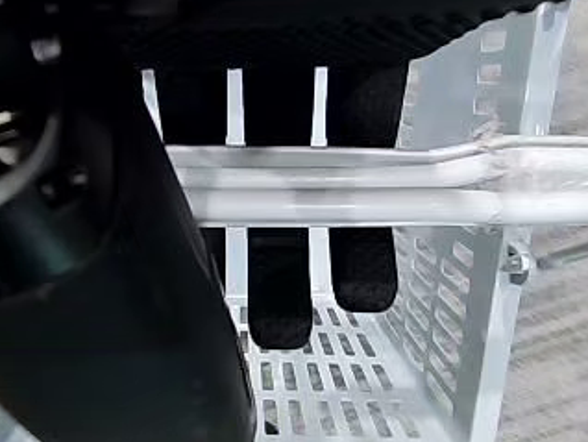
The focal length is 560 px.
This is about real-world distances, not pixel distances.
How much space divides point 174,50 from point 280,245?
2.90 inches

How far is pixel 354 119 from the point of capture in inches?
5.18

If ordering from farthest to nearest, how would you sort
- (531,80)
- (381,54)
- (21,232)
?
(531,80) → (381,54) → (21,232)

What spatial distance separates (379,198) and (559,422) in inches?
23.01

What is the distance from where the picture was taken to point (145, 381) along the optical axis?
0.234 ft

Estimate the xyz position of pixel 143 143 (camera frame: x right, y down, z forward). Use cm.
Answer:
(-1.8, -0.9, 6.4)

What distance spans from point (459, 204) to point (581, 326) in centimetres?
58.2

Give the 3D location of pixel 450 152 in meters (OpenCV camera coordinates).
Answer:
(0.032, -0.014, 0.122)

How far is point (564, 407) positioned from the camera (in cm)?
60.2

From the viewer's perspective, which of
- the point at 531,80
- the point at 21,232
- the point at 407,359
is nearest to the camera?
the point at 21,232

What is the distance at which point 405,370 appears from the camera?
0.327m

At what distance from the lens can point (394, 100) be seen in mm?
131

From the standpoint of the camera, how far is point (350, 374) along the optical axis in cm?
33.3

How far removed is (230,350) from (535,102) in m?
0.238

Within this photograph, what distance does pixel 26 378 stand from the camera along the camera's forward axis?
0.063 m

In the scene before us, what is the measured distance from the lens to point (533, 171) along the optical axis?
0.408 ft

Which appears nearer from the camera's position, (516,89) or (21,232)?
(21,232)

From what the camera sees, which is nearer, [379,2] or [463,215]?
[379,2]

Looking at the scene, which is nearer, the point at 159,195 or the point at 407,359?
the point at 159,195

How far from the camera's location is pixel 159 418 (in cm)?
7.6

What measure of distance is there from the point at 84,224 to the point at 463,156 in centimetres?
8.8

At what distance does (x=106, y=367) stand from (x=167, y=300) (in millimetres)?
11

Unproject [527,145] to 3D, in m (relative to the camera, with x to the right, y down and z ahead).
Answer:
(0.050, -0.016, 0.127)
